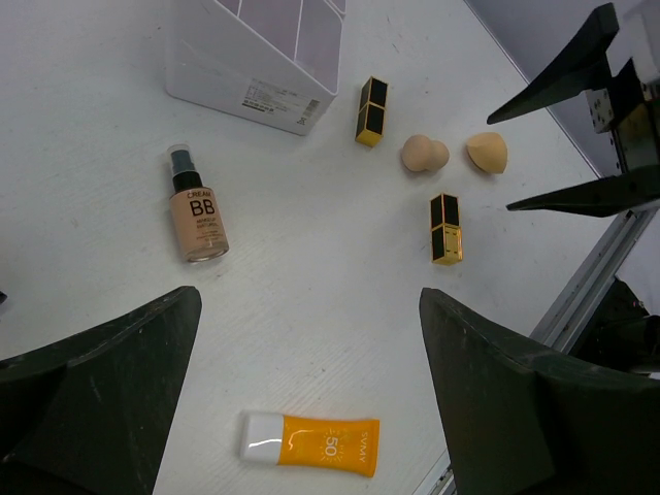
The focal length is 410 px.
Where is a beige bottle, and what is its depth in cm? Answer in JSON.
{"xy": [198, 224], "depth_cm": 31.1}
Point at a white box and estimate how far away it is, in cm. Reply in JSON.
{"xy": [258, 61], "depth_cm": 31.8}
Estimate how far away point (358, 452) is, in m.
0.326
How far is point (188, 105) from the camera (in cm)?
37.4
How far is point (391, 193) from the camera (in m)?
0.437
